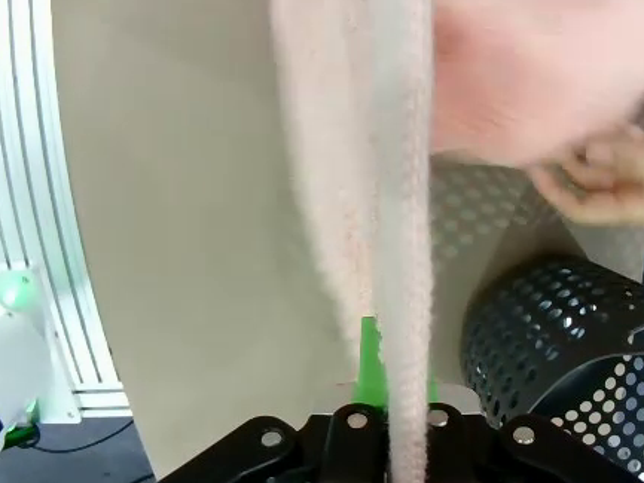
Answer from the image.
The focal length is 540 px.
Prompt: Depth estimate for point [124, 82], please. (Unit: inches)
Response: ~17.3 inches.

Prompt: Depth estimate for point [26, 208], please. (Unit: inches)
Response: ~23.9 inches.

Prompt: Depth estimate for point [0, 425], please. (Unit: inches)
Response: ~20.1 inches.

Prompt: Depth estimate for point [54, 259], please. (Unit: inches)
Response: ~24.8 inches.

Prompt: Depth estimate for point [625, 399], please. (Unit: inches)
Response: ~20.2 inches.

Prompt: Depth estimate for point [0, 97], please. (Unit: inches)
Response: ~22.1 inches.

